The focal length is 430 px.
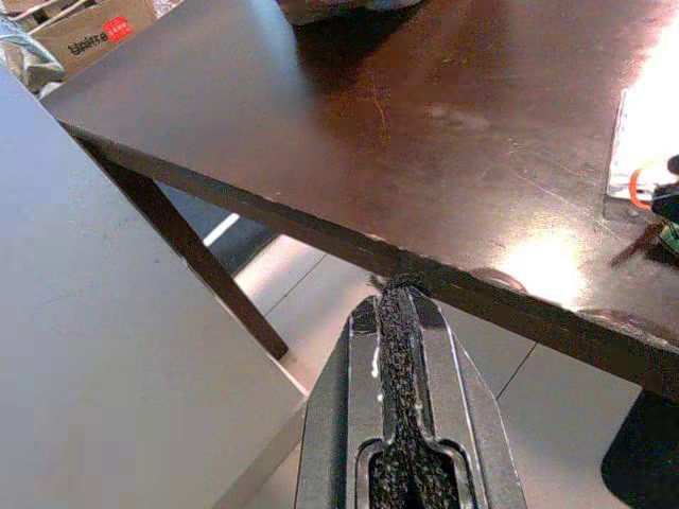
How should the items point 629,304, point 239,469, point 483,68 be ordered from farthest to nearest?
point 239,469, point 483,68, point 629,304

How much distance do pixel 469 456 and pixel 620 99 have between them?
0.907 feet

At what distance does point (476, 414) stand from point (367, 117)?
280 millimetres

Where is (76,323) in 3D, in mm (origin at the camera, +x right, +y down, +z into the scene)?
(-267, 71, 433)

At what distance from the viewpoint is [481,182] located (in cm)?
24.7

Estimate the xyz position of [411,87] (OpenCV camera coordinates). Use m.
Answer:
(0.053, -0.127, 0.328)

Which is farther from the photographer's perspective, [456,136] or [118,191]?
[118,191]

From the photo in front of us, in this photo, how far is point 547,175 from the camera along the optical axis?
23.8 cm

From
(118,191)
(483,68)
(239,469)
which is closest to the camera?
(483,68)

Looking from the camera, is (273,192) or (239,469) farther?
(239,469)

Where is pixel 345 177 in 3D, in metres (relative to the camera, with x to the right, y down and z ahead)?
(0.002, -0.049, 0.278)

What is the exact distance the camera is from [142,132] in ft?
1.339

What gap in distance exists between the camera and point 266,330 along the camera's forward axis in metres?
0.925

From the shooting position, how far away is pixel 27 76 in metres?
1.173

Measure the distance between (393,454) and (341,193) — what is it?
216mm

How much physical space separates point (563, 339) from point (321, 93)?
0.263 meters

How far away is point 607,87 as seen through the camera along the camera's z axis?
269 millimetres

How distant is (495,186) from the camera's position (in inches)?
9.58

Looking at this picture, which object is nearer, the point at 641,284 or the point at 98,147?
the point at 641,284

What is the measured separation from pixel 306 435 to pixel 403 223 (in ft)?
0.601

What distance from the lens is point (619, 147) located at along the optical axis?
0.236m

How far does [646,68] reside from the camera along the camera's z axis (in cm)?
27.2

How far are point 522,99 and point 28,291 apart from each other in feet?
1.440
